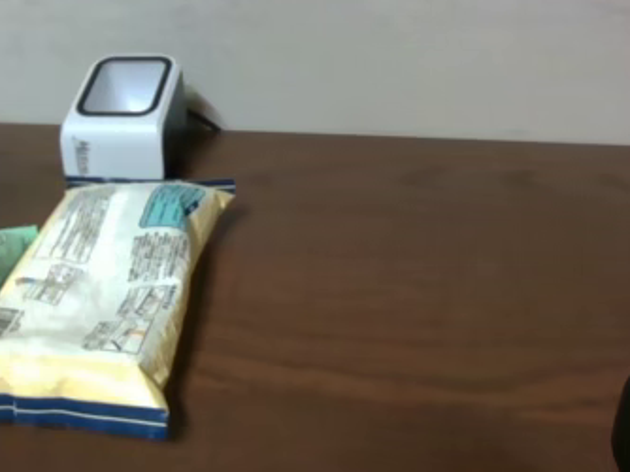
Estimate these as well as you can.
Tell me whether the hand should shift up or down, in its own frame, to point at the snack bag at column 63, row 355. Down
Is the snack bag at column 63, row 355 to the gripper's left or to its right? Left
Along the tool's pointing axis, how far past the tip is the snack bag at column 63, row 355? 17.4 centimetres
